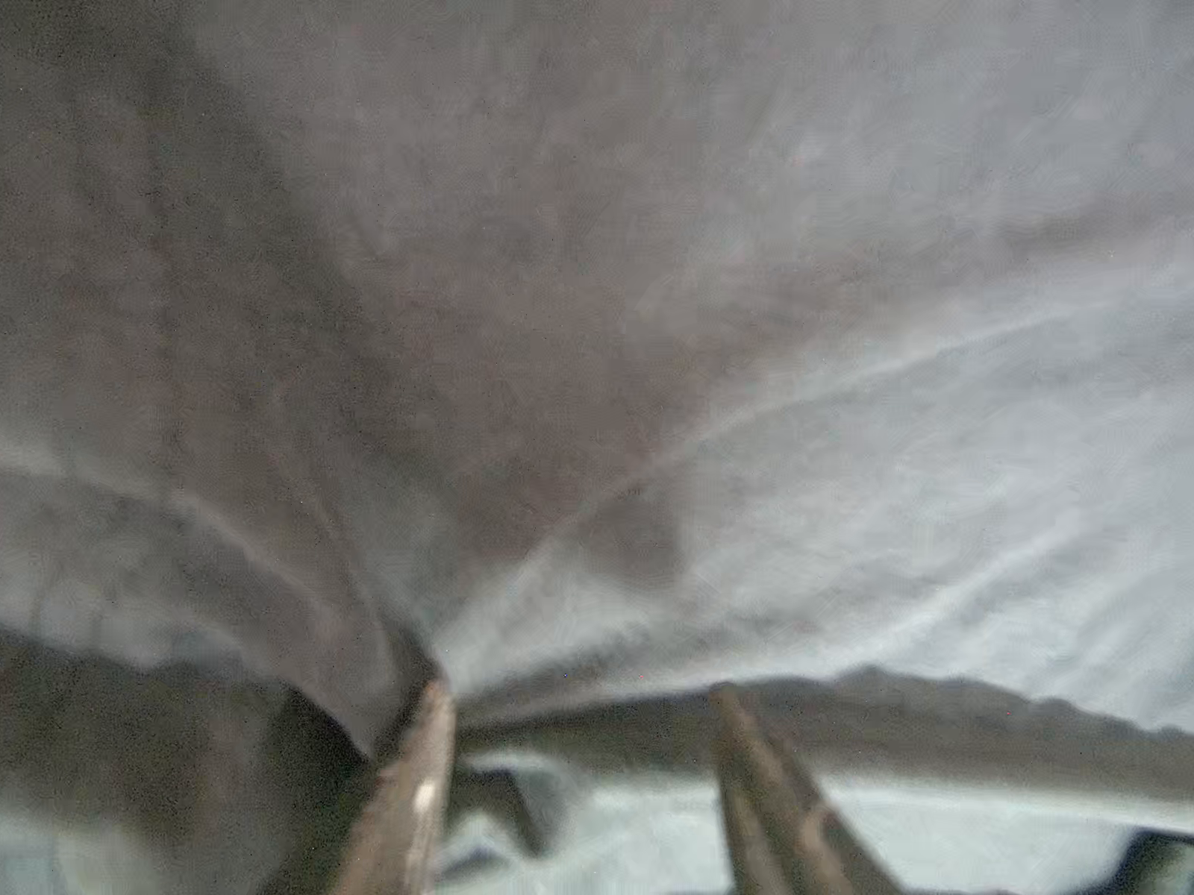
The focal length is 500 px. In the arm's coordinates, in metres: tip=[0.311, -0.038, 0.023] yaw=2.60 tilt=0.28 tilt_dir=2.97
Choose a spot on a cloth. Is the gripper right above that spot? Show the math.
Cloth: at (628, 352)
Where the gripper would land: (562, 663)
Gap right in the image: about 0.013 m
Gap up in the image: about 0.062 m
Image right, in the arm's axes = (cos(yaw), sin(yaw)) = (cos(2.60), sin(2.60)) = (-0.857, 0.516)
Image up, in the arm's axes = (-sin(yaw), cos(yaw)) = (-0.516, -0.857)
Move = gap right * image right + gap up * image up = 0.013 * (-0.857, 0.516) + 0.062 * (-0.516, -0.857) = (-0.043, -0.046) m
Goal = tip + move = (0.311, -0.038) + (-0.043, -0.046) = (0.268, -0.084) m
Length of the move = sqrt((-0.043)^2 + (-0.046)^2) = 0.063 m
Lined up (within 0.02 m)? 0.063 >= 0.02, so no
